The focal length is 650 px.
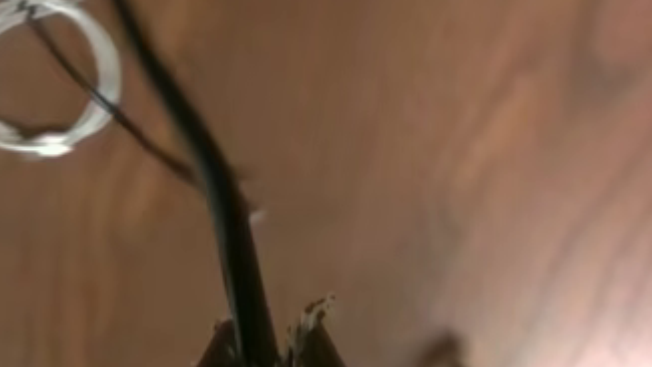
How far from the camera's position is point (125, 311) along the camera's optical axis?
41.0cm

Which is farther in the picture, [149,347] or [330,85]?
[149,347]

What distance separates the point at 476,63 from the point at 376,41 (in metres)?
0.06

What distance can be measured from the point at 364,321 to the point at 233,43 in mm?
183

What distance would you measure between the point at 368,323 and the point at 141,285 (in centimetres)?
14.3

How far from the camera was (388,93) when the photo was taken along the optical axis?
0.38m

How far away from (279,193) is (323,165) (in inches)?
1.24

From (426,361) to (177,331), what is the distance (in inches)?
5.96

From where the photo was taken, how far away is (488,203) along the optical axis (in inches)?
14.72

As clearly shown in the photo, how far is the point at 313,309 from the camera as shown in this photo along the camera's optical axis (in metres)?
0.39

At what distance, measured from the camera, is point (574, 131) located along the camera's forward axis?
36.5cm

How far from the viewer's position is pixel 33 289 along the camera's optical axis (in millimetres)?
419

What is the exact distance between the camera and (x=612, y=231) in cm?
36.6

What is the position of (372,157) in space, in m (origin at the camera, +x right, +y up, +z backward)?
(0.026, 0.015, -0.382)

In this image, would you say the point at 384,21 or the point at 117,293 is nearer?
the point at 384,21

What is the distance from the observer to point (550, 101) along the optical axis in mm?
366

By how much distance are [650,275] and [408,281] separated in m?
0.13

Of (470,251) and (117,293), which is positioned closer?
(470,251)

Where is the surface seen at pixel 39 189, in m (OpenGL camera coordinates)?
(-0.189, -0.004, -0.414)

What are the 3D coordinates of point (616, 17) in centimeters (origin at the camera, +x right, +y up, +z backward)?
(15.4, 8.9, -35.8)

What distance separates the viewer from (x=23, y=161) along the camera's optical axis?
41.4 centimetres
